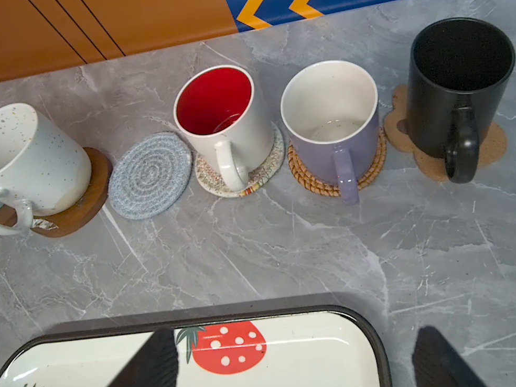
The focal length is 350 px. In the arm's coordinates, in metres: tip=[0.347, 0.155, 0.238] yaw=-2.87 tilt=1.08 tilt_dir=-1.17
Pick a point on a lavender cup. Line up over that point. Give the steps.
Lavender cup: pixel (332, 128)
Going straight down, the gripper lands at: (362, 379)
Gap right in the image ≈ -0.010 m
Gap up in the image ≈ 0.221 m
Image right, in the arm's axes = (cos(yaw), sin(yaw)) = (cos(-2.87), sin(-2.87)) = (-0.963, -0.268)
Image up, in the arm's axes = (-sin(yaw), cos(yaw)) = (0.268, -0.963)
Move = gap right * image right + gap up * image up = -0.010 * (-0.963, -0.268) + 0.221 * (0.268, -0.963) = (0.069, -0.210) m
Target = tip + move = (0.347, 0.155) + (0.069, -0.210) = (0.416, -0.055) m
Distance to move = sqrt(0.069^2 + (-0.210)^2) = 0.221 m
Lined up before moving (within 0.02 m)? 0.221 >= 0.02, so no
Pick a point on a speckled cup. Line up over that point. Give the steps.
Speckled cup: pixel (27, 160)
Going straight down, the gripper lands at: (362, 379)
Gap right in the image ≈ -0.299 m
Gap up in the image ≈ 0.171 m
Image right, in the arm's axes = (cos(yaw), sin(yaw)) = (cos(-2.87), sin(-2.87)) = (-0.963, -0.268)
Image up, in the arm's axes = (-sin(yaw), cos(yaw)) = (0.268, -0.963)
Move = gap right * image right + gap up * image up = -0.299 * (-0.963, -0.268) + 0.171 * (0.268, -0.963) = (0.334, -0.085) m
Target = tip + move = (0.347, 0.155) + (0.334, -0.085) = (0.681, 0.070) m
Distance to move = sqrt(0.334^2 + (-0.085)^2) = 0.345 m
Lined up before moving (within 0.02 m)? 0.345 >= 0.02, so no
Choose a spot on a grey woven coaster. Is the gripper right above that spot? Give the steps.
Grey woven coaster: pixel (150, 175)
Going straight down, the gripper lands at: (362, 379)
Gap right in the image ≈ -0.230 m
Gap up in the image ≈ 0.196 m
Image right, in the arm's axes = (cos(yaw), sin(yaw)) = (cos(-2.87), sin(-2.87)) = (-0.963, -0.268)
Image up, in the arm's axes = (-sin(yaw), cos(yaw)) = (0.268, -0.963)
Move = gap right * image right + gap up * image up = -0.230 * (-0.963, -0.268) + 0.196 * (0.268, -0.963) = (0.274, -0.127) m
Target = tip + move = (0.347, 0.155) + (0.274, -0.127) = (0.621, 0.028) m
Distance to move = sqrt(0.274^2 + (-0.127)^2) = 0.302 m
Lined up (within 0.02 m)? 0.302 >= 0.02, so no
